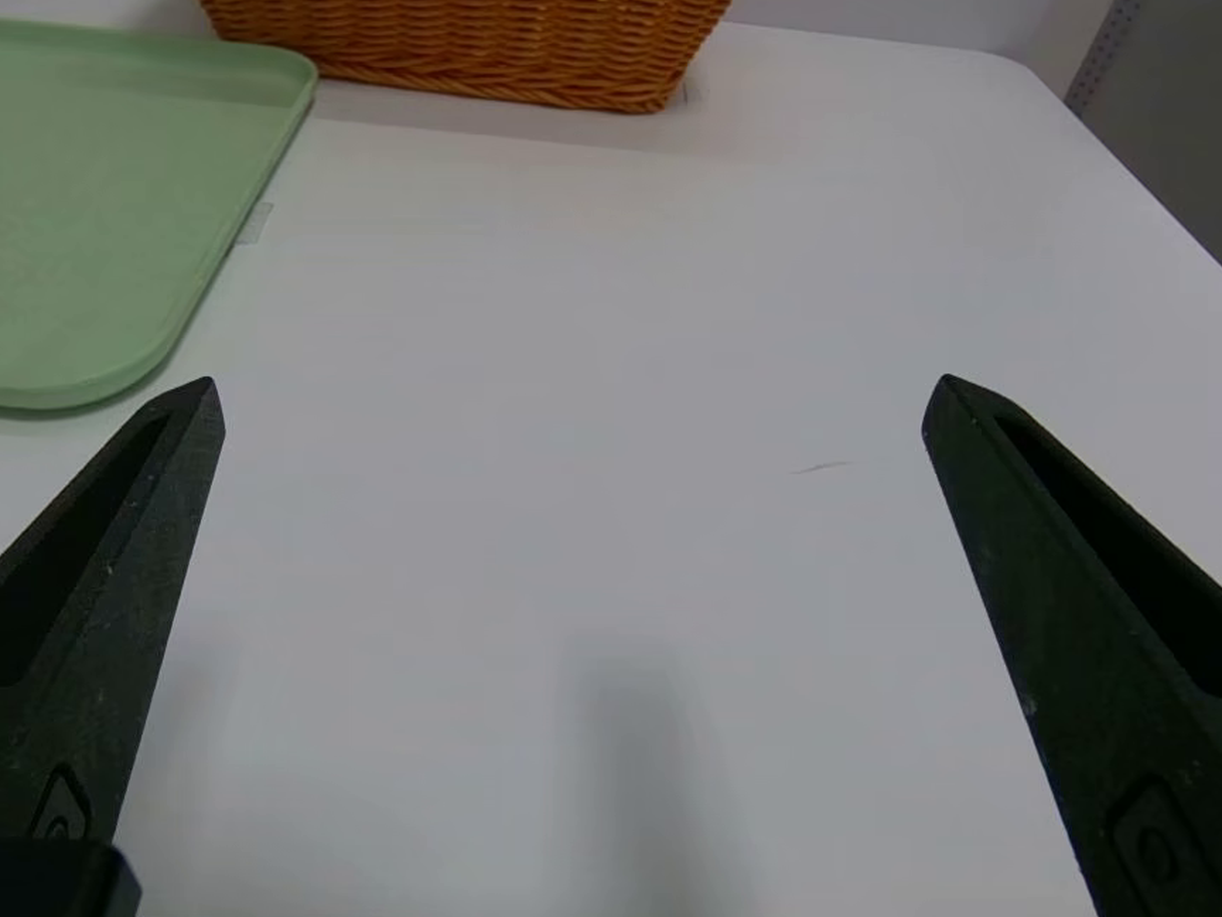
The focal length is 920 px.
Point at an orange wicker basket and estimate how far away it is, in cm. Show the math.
Position in the image: (549, 17)
Edges: (214, 21), (714, 21)
Span in pixels = 714 - 214 = 500 px
True span ≈ 23.7 cm
Depth = focal length · true span / span in pixels = 920 · 23.7 / 500 = 43.6 cm
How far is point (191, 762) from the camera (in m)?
0.189
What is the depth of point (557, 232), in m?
0.362
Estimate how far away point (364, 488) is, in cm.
25.0
